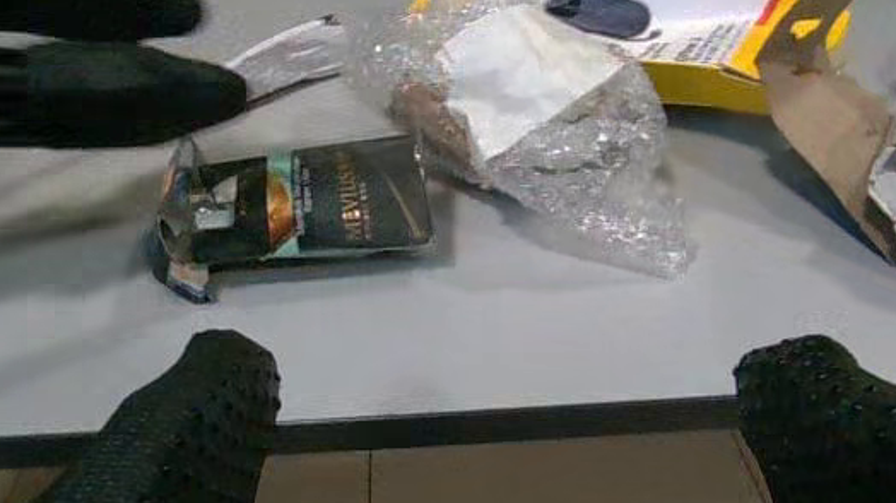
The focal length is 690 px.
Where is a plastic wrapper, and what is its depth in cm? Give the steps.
Location: (551, 122)
Endpoints: (481, 187), (621, 56)
Size in pixels = √((621 - 481)² + (187 - 56)²) = 192 px
Physical size ≈ 6.9 cm
Distance from the camera = focal length × physical size / size in pixels = 690 × 6.9 / 192 = 24.8 cm
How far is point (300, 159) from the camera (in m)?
0.25
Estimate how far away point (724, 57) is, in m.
0.30
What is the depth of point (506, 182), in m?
0.24
